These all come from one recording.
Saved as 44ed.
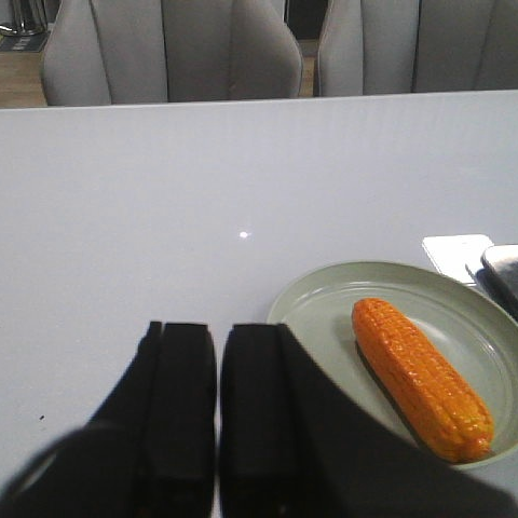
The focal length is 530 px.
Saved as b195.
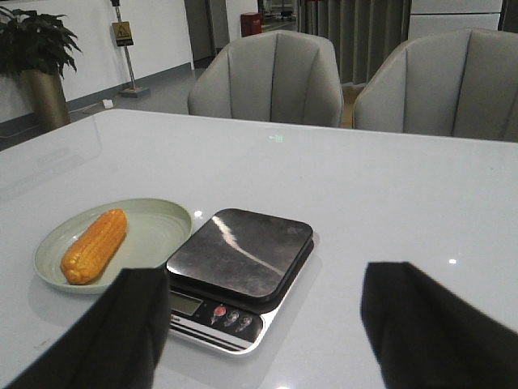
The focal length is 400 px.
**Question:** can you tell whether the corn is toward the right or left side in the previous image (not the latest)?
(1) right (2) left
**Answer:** (1)

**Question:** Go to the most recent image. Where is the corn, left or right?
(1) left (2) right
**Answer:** (1)

